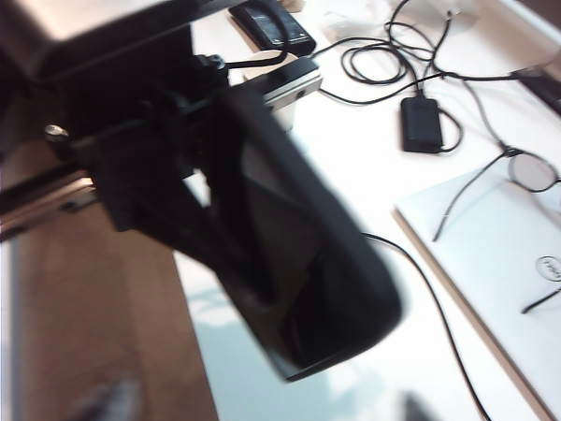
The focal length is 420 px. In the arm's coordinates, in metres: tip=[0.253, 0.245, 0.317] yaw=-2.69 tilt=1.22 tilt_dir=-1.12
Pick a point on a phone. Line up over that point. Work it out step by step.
Phone: pixel (309, 281)
Spot straight below the gripper: below the picture
Gap right in the picture: about 0.009 m
Gap up in the picture: about 0.040 m
Picture right, in the arm's axes = (cos(yaw), sin(yaw)) = (cos(-2.69), sin(-2.69)) = (-0.900, -0.436)
Picture up, in the arm's axes = (-sin(yaw), cos(yaw)) = (0.436, -0.900)
Move = gap right * picture right + gap up * picture up = 0.009 * (-0.900, -0.436) + 0.040 * (0.436, -0.900) = (0.009, -0.040) m
Target = tip + move = (0.253, 0.245) + (0.009, -0.040) = (0.262, 0.205) m
Length of the move = sqrt(0.009^2 + (-0.040)^2) = 0.041 m
Already lined up (within 0.02 m)? 0.041 >= 0.02, so no
